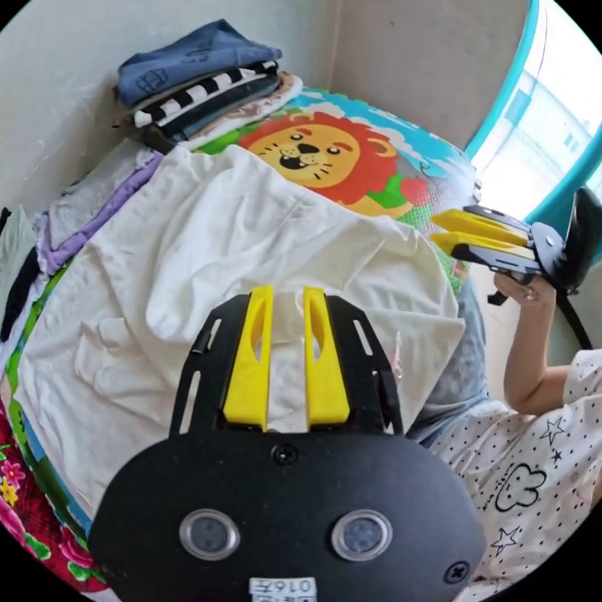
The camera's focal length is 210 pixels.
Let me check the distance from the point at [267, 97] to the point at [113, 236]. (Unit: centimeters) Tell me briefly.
It's about 56.9 centimetres.
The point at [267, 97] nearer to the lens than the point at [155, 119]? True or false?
False.
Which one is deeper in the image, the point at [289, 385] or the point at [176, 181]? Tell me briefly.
The point at [176, 181] sits farther back.
